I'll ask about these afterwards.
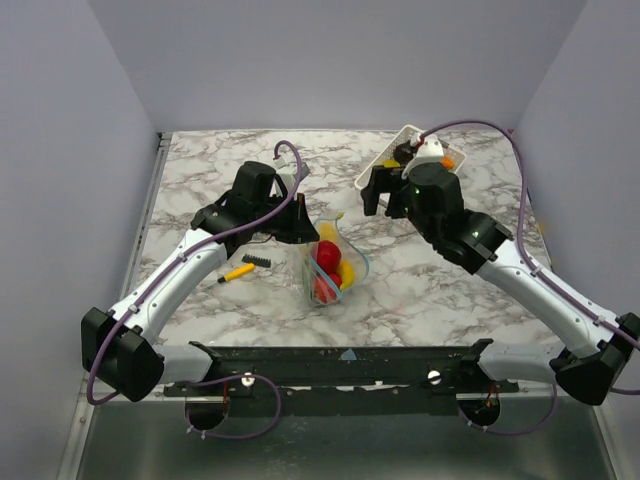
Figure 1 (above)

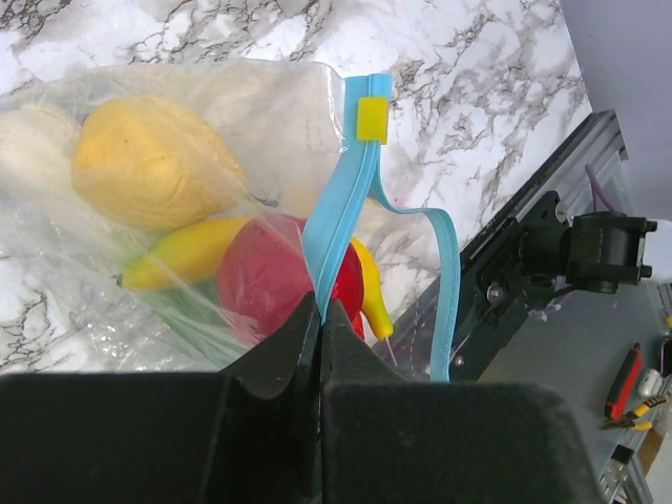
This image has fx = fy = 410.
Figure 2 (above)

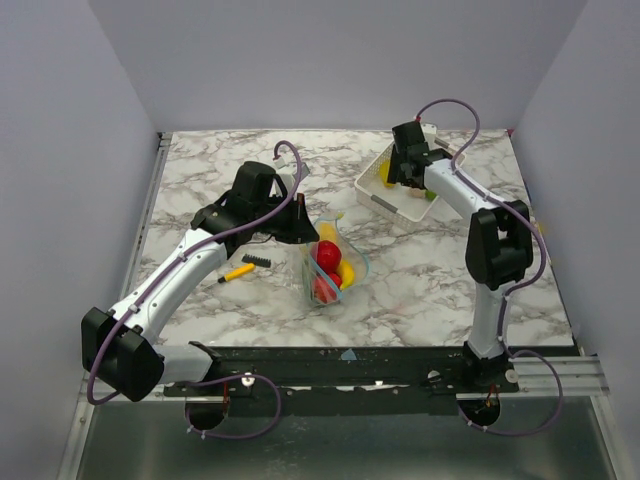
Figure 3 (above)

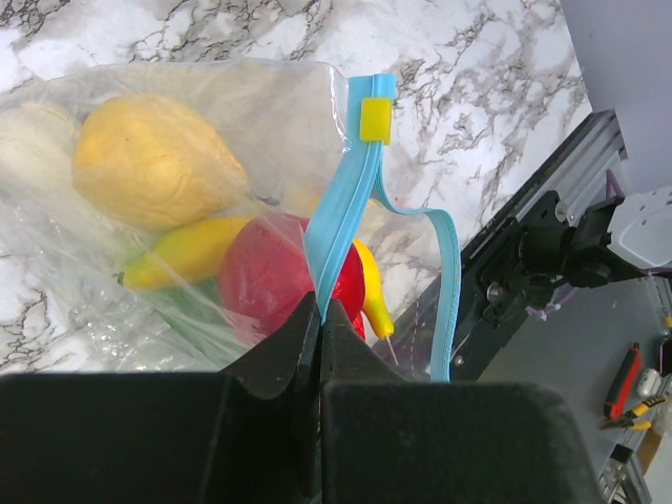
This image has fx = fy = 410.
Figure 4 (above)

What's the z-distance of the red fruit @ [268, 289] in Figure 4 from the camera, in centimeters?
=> approx. 18.1 centimeters
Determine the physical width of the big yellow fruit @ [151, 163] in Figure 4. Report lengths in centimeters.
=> approx. 9.1 centimeters
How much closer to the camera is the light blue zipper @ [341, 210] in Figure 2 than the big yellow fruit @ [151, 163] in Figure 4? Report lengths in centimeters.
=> 7.9 centimeters
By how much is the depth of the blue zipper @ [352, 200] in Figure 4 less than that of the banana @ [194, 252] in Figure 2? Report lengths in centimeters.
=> 8.4 centimeters
